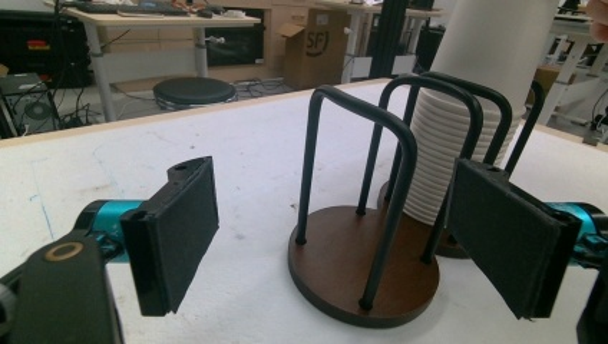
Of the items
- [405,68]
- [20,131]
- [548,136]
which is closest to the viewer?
[548,136]

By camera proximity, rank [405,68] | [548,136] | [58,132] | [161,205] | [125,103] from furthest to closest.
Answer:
1. [405,68]
2. [125,103]
3. [548,136]
4. [58,132]
5. [161,205]

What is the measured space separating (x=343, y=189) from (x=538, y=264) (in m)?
0.252

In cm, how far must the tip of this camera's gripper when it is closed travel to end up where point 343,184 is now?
21.3

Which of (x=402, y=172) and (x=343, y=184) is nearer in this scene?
(x=402, y=172)

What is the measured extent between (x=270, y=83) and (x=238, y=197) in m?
2.736

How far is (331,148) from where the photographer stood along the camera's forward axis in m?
0.395

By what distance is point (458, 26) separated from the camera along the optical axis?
217 mm

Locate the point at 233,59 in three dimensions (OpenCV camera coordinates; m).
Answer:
(-0.633, -1.000, 2.757)

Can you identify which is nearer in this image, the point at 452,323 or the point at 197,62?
the point at 452,323

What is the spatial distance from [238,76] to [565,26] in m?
2.307

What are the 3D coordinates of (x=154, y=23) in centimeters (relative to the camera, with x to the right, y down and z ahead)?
(-62.1, -61.5, 127.9)

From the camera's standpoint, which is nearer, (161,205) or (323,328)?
(161,205)

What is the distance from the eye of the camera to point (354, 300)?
0.629 ft

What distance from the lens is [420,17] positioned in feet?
8.828

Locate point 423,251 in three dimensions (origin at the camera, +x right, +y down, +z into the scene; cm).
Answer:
(8.6, 5.7, 22.4)

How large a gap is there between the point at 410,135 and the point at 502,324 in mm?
155

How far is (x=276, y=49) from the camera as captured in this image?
2.942 metres

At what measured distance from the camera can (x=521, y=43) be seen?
192 millimetres

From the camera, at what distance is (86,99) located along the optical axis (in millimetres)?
2019

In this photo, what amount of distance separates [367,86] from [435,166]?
47.3 cm

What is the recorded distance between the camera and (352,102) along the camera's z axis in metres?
0.142

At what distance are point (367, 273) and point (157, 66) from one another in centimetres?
203.9

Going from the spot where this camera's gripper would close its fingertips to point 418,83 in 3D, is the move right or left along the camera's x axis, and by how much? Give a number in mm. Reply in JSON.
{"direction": "right", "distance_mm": 66}

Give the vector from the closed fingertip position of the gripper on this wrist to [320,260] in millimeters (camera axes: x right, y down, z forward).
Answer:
(2, 54, 104)

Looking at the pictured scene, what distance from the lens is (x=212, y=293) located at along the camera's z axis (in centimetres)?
19.9

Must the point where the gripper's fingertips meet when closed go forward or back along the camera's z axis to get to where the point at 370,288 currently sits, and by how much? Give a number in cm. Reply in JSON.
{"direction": "forward", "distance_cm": 6.4}
